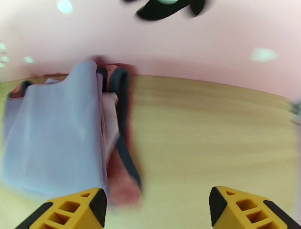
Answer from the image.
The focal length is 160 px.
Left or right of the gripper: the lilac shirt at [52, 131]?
Hmm, left.

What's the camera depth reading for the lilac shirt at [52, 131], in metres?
Depth: 0.204 m.

